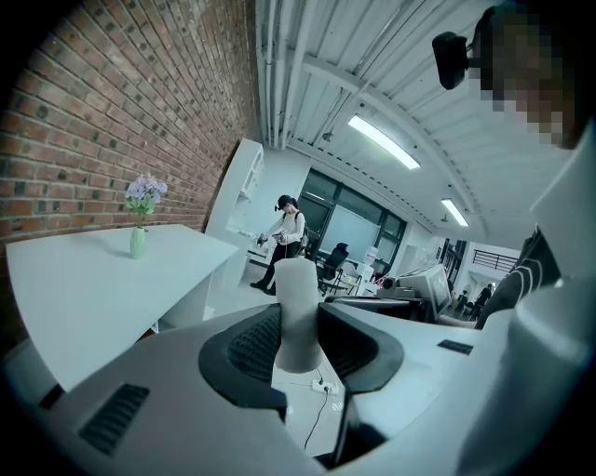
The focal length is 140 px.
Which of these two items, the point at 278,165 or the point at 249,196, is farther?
the point at 278,165

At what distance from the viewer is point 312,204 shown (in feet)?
12.161

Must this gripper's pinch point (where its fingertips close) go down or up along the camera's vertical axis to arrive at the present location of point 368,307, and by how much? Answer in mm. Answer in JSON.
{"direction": "down", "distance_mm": 32}

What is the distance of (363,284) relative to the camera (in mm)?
3374

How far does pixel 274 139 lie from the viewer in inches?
102.30

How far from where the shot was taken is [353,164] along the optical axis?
10.515 ft

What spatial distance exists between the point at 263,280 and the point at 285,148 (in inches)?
119.32

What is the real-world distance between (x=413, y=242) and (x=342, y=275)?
10.210 feet

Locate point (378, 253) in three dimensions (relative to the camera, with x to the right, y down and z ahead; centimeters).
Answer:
(265.2, 57.4, 428.6)

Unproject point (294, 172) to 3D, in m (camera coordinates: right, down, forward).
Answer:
(-0.093, -1.539, 3.212)

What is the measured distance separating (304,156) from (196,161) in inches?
107.63

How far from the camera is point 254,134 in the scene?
2.116 metres

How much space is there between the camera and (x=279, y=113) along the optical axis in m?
1.783

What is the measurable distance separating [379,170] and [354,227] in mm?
1725

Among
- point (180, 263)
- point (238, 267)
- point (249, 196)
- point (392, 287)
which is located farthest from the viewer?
point (249, 196)

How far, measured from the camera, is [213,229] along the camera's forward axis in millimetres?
1725

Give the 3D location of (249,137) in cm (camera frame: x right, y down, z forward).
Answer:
(-80.8, -162.5, 195.3)

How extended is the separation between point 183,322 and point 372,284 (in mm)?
4471

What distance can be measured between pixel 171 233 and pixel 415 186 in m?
4.431

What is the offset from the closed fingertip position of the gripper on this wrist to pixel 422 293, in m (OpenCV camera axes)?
(0.169, 0.029, 0.045)

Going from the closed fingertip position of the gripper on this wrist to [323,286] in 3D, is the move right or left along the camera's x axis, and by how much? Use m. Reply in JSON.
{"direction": "right", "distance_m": 0.582}

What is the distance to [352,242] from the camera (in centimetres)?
404.8

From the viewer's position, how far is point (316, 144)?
2972 millimetres

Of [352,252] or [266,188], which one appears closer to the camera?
[266,188]

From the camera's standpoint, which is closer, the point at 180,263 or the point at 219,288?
the point at 180,263

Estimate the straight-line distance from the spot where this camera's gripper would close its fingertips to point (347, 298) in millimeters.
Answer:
75

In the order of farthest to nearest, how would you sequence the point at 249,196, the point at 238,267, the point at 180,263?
1. the point at 249,196
2. the point at 238,267
3. the point at 180,263
